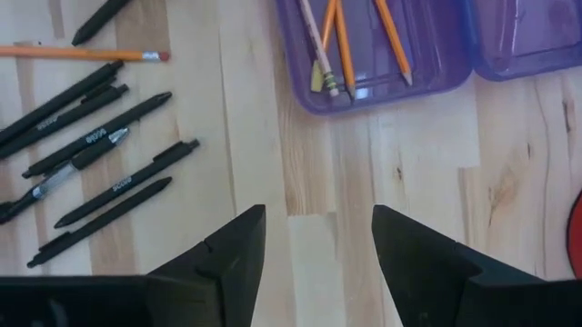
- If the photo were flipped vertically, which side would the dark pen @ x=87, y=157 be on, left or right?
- left
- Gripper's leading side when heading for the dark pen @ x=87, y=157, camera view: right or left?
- left
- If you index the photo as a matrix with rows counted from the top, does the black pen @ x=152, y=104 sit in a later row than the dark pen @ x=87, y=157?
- no
